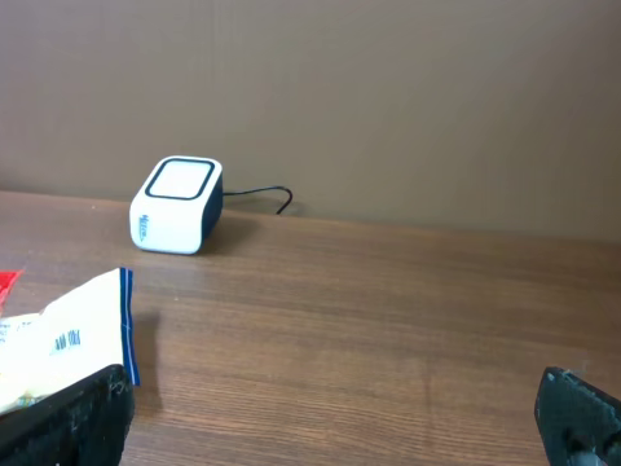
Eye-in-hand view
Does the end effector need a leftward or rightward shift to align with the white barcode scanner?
left
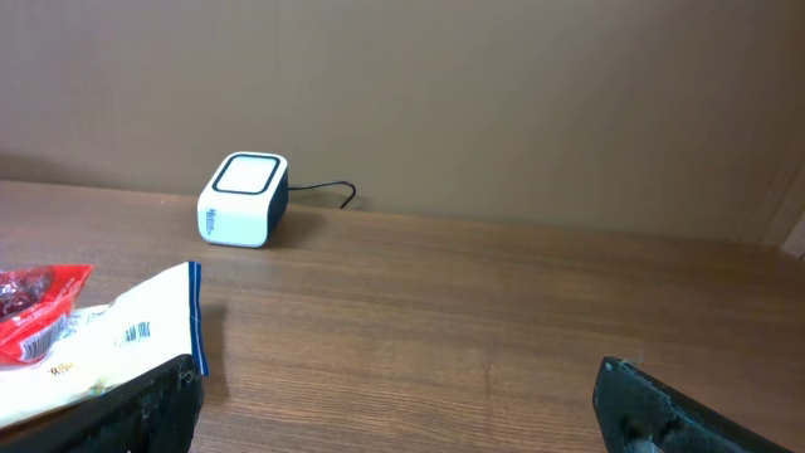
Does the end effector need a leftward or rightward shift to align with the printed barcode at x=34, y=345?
left
